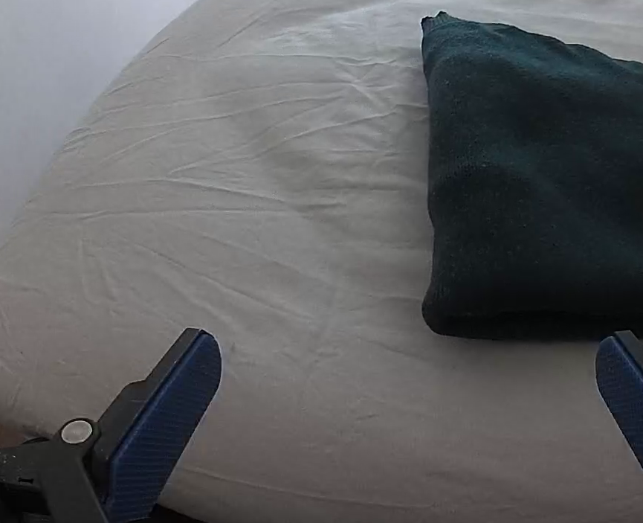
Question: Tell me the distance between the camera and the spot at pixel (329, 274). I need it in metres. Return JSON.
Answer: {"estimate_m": 0.282}

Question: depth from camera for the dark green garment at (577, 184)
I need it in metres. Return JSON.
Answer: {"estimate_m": 0.268}

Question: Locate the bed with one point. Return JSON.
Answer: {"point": [273, 140]}

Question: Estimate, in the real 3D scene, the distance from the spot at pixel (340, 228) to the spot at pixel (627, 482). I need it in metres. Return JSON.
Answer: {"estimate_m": 0.230}

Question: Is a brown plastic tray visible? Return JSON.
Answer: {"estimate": false}

